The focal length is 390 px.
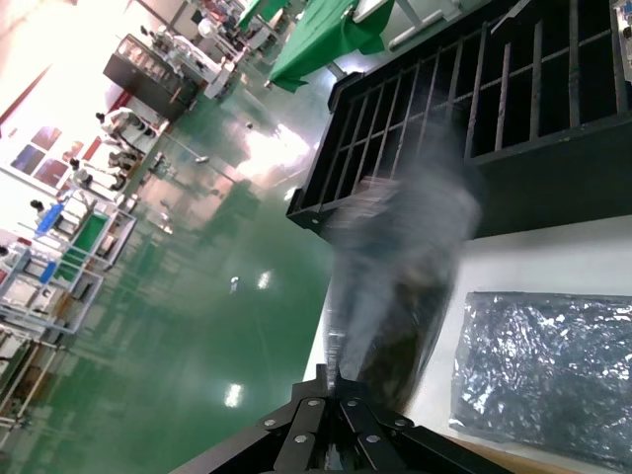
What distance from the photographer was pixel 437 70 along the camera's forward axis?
2.032 ft

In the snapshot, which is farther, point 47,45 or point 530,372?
point 47,45

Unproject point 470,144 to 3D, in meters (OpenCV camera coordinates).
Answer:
(0.196, -0.113, 0.482)

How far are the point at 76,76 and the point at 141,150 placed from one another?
3.671 meters

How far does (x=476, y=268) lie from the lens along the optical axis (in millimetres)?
532

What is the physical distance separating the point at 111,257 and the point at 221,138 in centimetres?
259.6

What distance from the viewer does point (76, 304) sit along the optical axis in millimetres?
5721

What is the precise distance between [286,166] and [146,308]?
2.201 meters

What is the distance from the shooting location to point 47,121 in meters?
6.455

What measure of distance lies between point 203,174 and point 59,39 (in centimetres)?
400.4

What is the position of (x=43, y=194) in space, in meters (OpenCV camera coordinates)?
(-4.449, -0.679, 6.331)

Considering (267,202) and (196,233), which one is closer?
(267,202)

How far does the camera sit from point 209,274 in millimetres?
3426

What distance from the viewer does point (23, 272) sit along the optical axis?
5241 millimetres

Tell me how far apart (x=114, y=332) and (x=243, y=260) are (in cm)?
244.9

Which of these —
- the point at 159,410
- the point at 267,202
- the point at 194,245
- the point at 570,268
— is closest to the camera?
the point at 570,268

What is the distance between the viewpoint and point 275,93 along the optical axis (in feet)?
15.045

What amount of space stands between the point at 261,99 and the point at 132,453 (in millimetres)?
3979

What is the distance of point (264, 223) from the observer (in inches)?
123.89

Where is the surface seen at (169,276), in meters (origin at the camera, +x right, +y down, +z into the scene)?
(-1.538, 0.436, 4.129)

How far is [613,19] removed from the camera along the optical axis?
39.8cm

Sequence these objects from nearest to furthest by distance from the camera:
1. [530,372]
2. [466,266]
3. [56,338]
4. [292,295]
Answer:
1. [530,372]
2. [466,266]
3. [292,295]
4. [56,338]

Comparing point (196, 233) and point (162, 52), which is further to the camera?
point (162, 52)
